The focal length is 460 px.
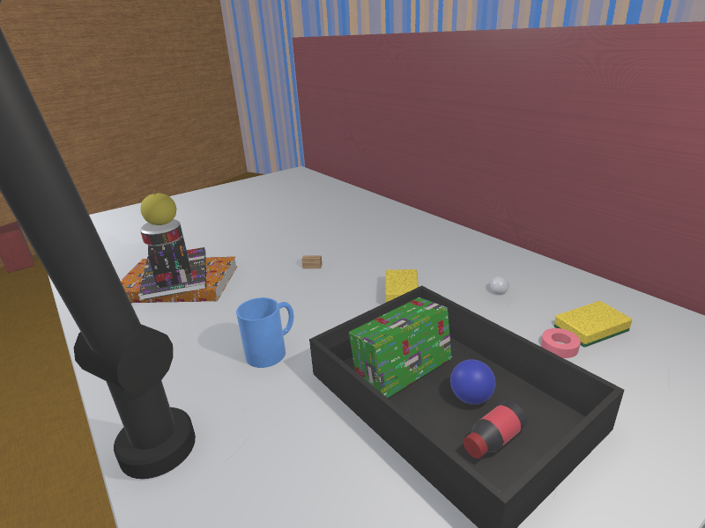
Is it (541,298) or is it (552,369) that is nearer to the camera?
(552,369)

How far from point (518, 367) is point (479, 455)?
0.20 m

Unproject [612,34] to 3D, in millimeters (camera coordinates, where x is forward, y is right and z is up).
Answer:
(880, 501, 442)

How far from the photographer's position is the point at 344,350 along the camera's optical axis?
2.630 feet

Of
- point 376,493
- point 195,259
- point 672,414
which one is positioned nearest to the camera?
point 376,493

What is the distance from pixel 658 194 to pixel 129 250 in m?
1.30

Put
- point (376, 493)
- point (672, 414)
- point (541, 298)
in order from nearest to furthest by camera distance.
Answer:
point (376, 493)
point (672, 414)
point (541, 298)

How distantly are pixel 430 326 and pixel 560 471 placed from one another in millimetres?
267

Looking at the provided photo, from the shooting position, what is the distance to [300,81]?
1.84 metres

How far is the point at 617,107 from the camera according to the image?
2.999 feet

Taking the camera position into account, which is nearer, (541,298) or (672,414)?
(672,414)

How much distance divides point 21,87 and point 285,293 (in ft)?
2.24

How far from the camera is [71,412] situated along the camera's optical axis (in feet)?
6.27

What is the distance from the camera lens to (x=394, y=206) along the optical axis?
1499 millimetres

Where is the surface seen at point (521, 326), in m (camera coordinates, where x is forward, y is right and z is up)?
(0.877, 0.324, -0.121)

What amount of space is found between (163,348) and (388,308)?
0.40m

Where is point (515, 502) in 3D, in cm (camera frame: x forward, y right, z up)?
(49.9, 17.8, -26.1)

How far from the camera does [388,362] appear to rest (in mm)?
694

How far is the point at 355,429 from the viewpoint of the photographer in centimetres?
67.5

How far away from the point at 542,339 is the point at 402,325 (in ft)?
0.92

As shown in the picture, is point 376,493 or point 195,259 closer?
point 376,493

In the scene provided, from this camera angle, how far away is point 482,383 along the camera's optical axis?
66.7 centimetres

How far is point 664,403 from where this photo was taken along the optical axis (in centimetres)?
68.8
